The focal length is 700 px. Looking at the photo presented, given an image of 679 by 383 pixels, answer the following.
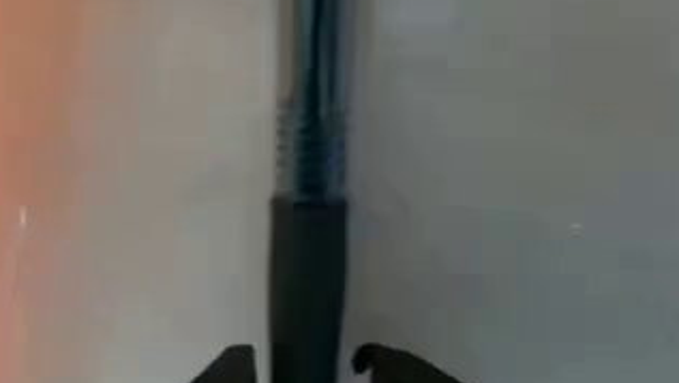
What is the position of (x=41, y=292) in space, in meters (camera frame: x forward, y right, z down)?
(0.120, -0.054, 0.018)

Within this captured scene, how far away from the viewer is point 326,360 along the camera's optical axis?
0.326 feet

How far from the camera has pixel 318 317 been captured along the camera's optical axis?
0.319 feet

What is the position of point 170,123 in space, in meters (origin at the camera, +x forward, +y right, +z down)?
(0.105, -0.026, -0.011)

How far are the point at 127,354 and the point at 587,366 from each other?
0.241 ft

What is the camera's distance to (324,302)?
0.319 ft

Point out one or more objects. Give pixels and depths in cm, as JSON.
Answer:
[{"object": "black pen", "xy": [309, 185], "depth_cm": 9.5}]

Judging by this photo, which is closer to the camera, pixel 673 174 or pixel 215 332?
pixel 673 174

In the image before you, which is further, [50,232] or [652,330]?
[50,232]

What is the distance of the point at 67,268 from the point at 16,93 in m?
0.03

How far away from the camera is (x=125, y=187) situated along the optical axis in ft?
0.36

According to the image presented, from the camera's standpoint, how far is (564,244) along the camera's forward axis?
9.5 centimetres

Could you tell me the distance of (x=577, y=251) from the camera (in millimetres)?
95

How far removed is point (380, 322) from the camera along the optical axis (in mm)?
103

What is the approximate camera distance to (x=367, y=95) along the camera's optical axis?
0.312 ft

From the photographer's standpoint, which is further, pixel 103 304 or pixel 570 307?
pixel 103 304

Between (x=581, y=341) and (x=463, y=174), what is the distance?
0.091 ft

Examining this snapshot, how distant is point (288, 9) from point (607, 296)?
56mm
